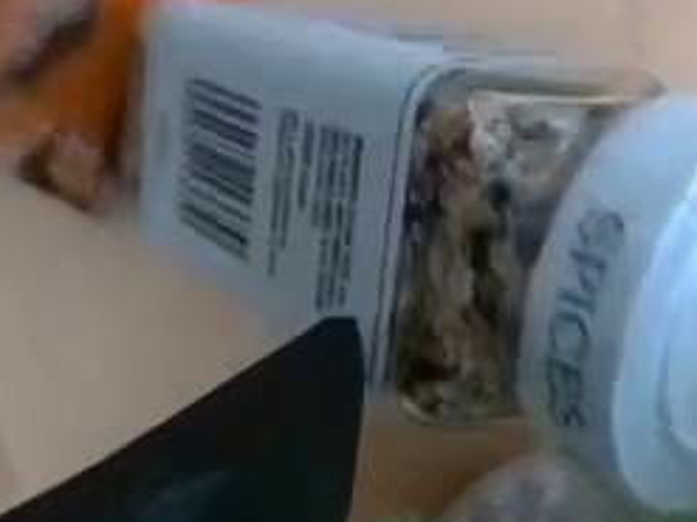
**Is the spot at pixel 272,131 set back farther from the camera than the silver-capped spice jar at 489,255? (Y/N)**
Y

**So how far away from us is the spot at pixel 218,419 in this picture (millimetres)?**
82 mm

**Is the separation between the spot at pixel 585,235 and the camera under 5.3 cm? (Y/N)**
N

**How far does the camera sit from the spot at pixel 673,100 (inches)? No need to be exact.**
4 in

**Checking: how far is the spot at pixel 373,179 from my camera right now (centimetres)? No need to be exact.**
11 cm

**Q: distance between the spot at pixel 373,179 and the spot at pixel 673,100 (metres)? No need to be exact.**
0.04 m

